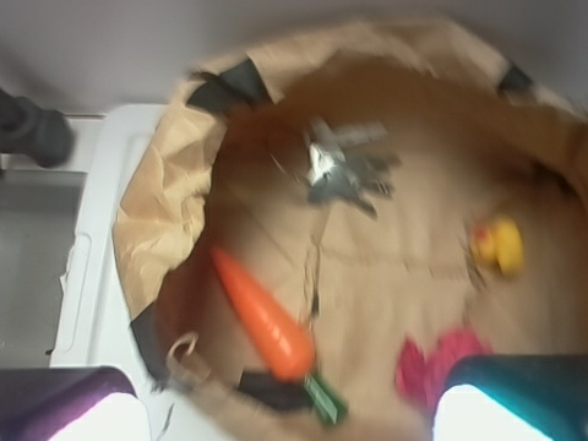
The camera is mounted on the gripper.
* **the spot at (320, 47)/the spot at (528, 259) closer to camera:** the spot at (320, 47)
* **the spot at (320, 47) to the spot at (87, 272) straight line:** 21 centimetres
* **depth of the spot at (326, 314):** 26 centimetres
* **depth of the spot at (295, 275):** 27 centimetres
